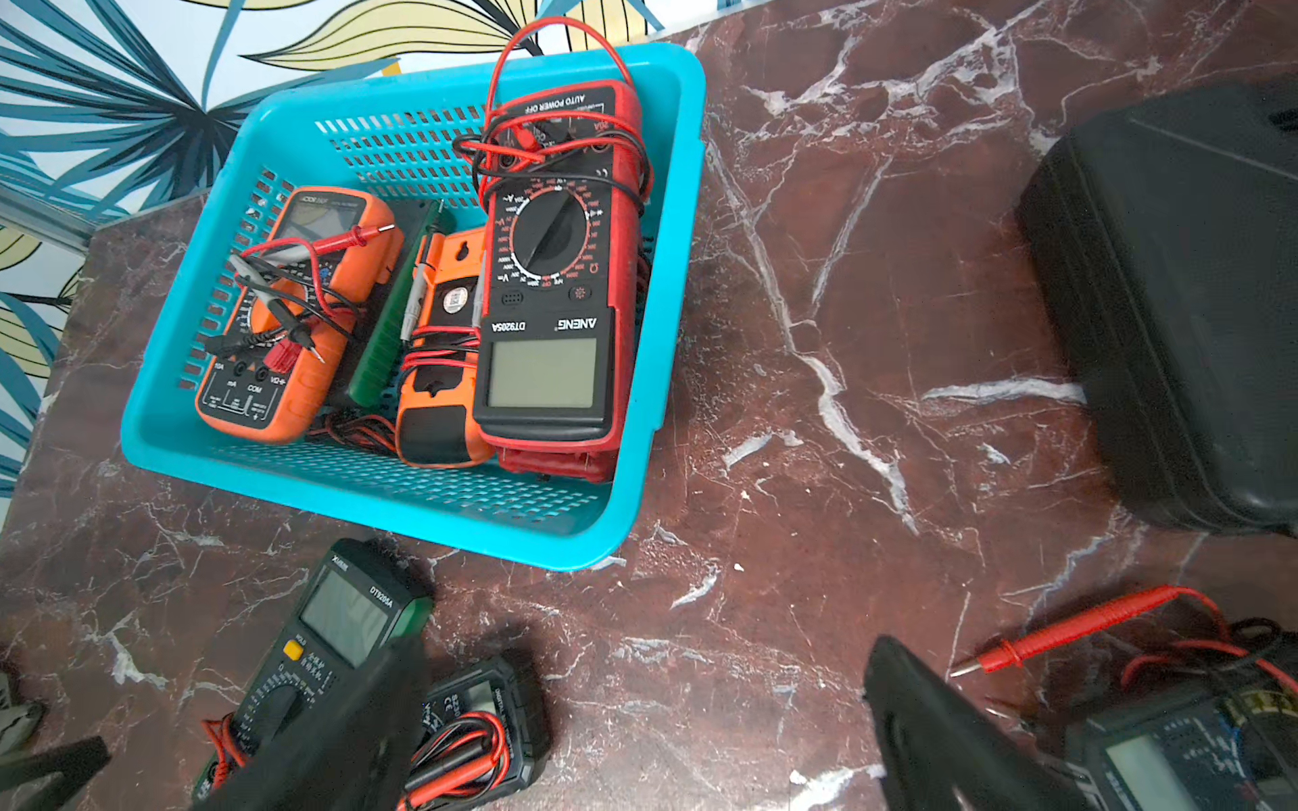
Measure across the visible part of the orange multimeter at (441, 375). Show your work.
Physical size ≈ 16.7 cm
Endpoints: (435, 234), (446, 467)
Size in the image = √((446 − 435)² + (467 − 234)²) = 233 px
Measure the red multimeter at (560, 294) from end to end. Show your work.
Physical size ≈ 18.5 cm
Endpoints: (554, 451), (568, 87)
Size in the image = √((568 − 554)² + (451 − 87)²) = 364 px
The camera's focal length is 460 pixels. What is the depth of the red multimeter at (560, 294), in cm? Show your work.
Depth = focal length × physical size / size in the image = 460 × 18.5 / 364 = 23.4 cm
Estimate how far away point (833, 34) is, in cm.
34.9
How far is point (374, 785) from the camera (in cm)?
8.1
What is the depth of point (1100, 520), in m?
0.233
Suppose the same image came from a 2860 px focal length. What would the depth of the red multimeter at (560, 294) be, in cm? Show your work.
Depth = focal length × physical size / size in the image = 2860 × 18.5 / 364 = 145.4 cm
